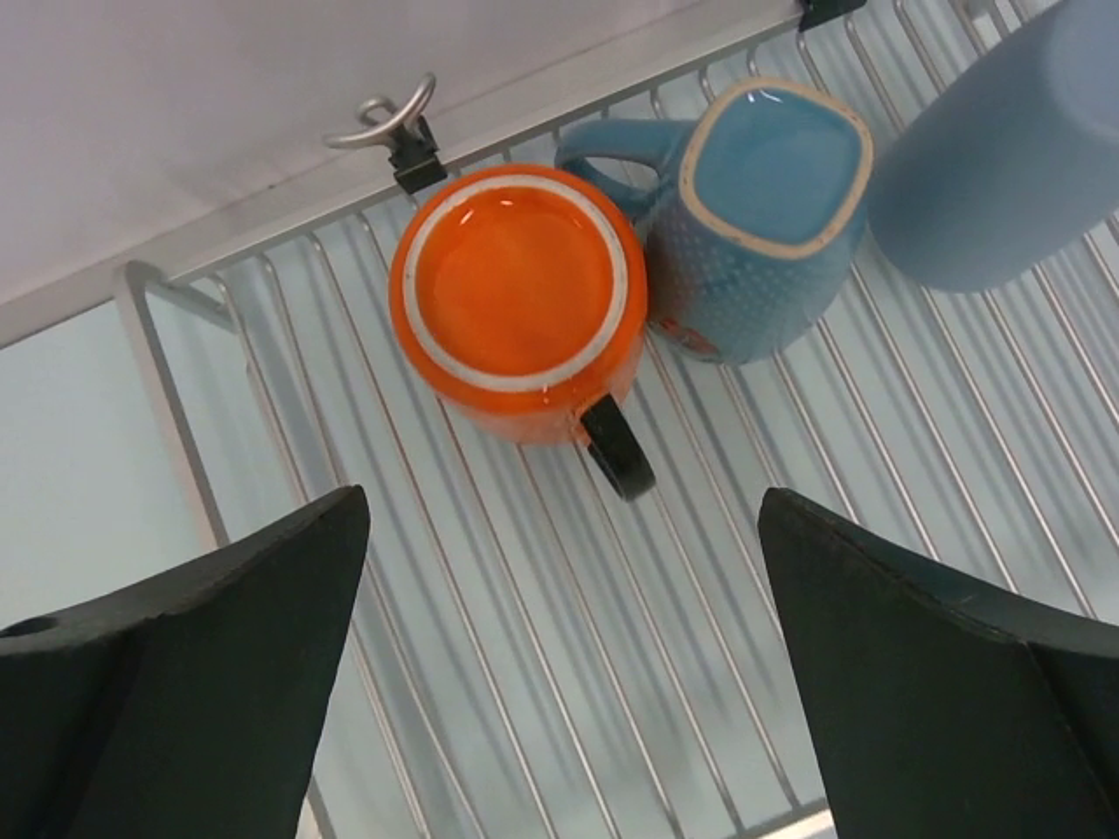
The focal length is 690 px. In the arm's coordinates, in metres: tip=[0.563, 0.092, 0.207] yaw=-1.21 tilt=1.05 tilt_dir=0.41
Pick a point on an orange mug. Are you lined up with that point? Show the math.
Orange mug: pixel (516, 298)
Spot straight below the gripper: (599, 520)
Error right in the image ≈ -0.019 m
Error up in the image ≈ 0.066 m
Image right, in the arm's axes = (cos(yaw), sin(yaw)) = (cos(-1.21), sin(-1.21)) = (0.353, -0.936)
Image up, in the arm's axes = (-sin(yaw), cos(yaw)) = (0.936, 0.353)
Move = error right · image right + error up · image up = -0.019 · (0.353, -0.936) + 0.066 · (0.936, 0.353) = (0.055, 0.041) m
Target = tip + move = (0.563, 0.092) + (0.055, 0.041) = (0.618, 0.133) m
Distance to move = √(0.055² + 0.041²) = 0.069 m
Lined up (within 0.02 m)? 0.069 ≥ 0.02, so no
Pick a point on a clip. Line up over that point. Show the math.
Clip: pixel (394, 131)
Spot straight below the gripper: (599, 520)
Error right in the image ≈ -0.066 m
Error up in the image ≈ 0.134 m
Image right, in the arm's axes = (cos(yaw), sin(yaw)) = (cos(-1.21), sin(-1.21)) = (0.353, -0.936)
Image up, in the arm's axes = (-sin(yaw), cos(yaw)) = (0.936, 0.353)
Move = error right · image right + error up · image up = -0.066 · (0.353, -0.936) + 0.134 · (0.936, 0.353) = (0.102, 0.109) m
Target = tip + move = (0.563, 0.092) + (0.102, 0.109) = (0.665, 0.201) m
Distance to move = √(0.102² + 0.109²) = 0.149 m
Already lined up (within 0.02 m)? 0.149 ≥ 0.02, so no
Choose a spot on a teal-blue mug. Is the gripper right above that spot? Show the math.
Teal-blue mug: pixel (770, 200)
Spot straight below the gripper: (599, 520)
Error right in the image ≈ 0.056 m
Error up in the image ≈ 0.086 m
Image right, in the arm's axes = (cos(yaw), sin(yaw)) = (cos(-1.21), sin(-1.21)) = (0.353, -0.936)
Image up, in the arm's axes = (-sin(yaw), cos(yaw)) = (0.936, 0.353)
Move = error right · image right + error up · image up = 0.056 · (0.353, -0.936) + 0.086 · (0.936, 0.353) = (0.100, -0.022) m
Target = tip + move = (0.563, 0.092) + (0.100, -0.022) = (0.663, 0.070) m
Distance to move = √(0.100² + (-0.022)²) = 0.102 m
Lined up (within 0.02 m)? 0.102 ≥ 0.02, so no
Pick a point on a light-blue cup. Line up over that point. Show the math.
Light-blue cup: pixel (1014, 149)
Spot straight below the gripper: (599, 520)
Error right in the image ≈ 0.134 m
Error up in the image ≈ 0.108 m
Image right, in the arm's axes = (cos(yaw), sin(yaw)) = (cos(-1.21), sin(-1.21)) = (0.353, -0.936)
Image up, in the arm's axes = (-sin(yaw), cos(yaw)) = (0.936, 0.353)
Move = error right · image right + error up · image up = 0.134 · (0.353, -0.936) + 0.108 · (0.936, 0.353) = (0.148, -0.087) m
Target = tip + move = (0.563, 0.092) + (0.148, -0.087) = (0.711, 0.005) m
Distance to move = √(0.148² + (-0.087)²) = 0.172 m
Already lined up (within 0.02 m)? 0.172 ≥ 0.02, so no
